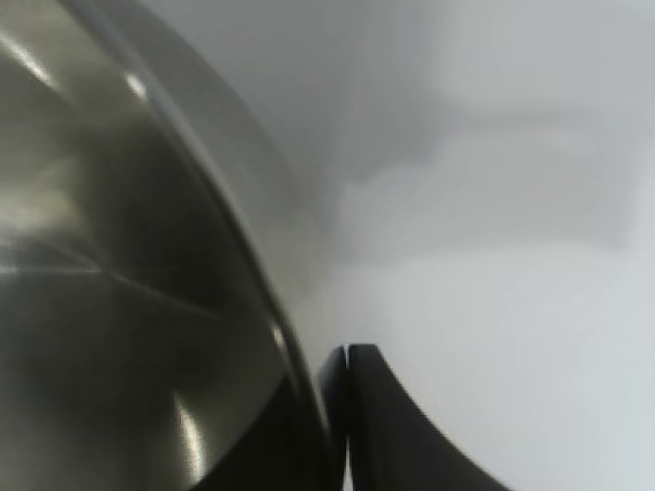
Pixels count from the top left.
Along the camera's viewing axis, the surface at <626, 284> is 18 centimetres out.
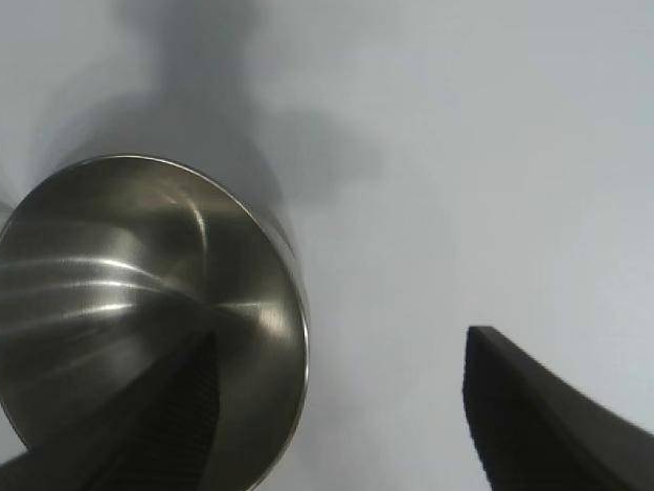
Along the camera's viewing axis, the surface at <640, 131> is 32 centimetres out.
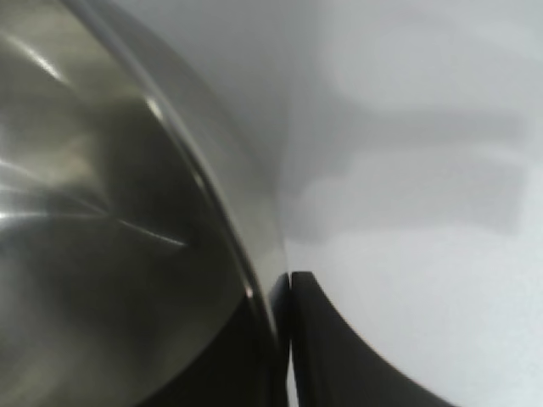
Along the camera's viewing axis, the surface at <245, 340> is 8 centimetres out.
